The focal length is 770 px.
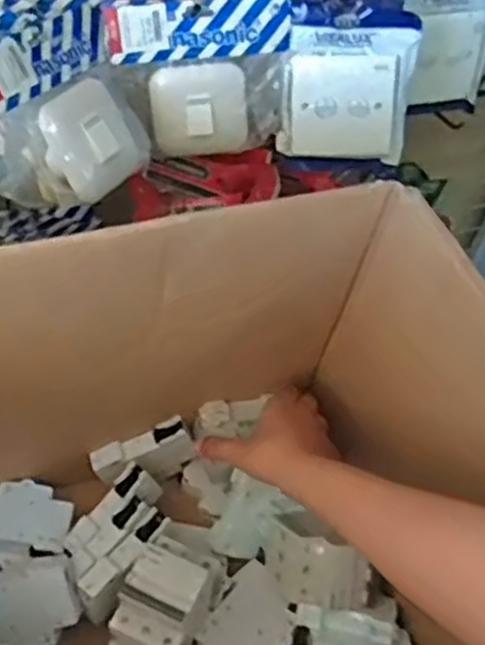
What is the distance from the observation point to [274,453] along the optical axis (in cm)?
53.2

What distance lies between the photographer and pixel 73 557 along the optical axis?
0.59 m

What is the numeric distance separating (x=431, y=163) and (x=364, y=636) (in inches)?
36.19

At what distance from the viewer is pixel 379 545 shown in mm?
438

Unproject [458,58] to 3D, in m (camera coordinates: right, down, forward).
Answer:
(0.204, -0.250, 0.735)

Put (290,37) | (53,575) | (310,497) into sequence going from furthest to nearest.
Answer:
(290,37) > (53,575) > (310,497)

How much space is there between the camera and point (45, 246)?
0.43 meters

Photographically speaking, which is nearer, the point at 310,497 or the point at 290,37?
the point at 310,497

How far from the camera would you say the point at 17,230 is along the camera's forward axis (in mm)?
885

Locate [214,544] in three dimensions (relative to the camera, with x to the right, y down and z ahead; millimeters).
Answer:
(-24, 185, 646)

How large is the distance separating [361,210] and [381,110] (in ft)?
0.61

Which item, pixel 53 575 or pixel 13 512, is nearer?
pixel 53 575

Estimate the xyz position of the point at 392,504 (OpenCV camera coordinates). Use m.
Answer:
(0.083, 0.102, 0.436)

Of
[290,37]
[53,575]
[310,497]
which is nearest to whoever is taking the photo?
[310,497]

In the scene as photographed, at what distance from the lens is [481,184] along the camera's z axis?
133.3 centimetres

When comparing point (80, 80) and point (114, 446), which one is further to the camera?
point (114, 446)

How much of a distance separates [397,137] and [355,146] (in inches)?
1.41

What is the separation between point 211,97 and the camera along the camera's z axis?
64.4cm

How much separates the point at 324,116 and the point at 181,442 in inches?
11.83

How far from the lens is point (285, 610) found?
2.001ft

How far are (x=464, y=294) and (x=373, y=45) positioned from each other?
0.26 metres

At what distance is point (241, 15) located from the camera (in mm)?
610

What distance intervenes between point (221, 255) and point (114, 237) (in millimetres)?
82
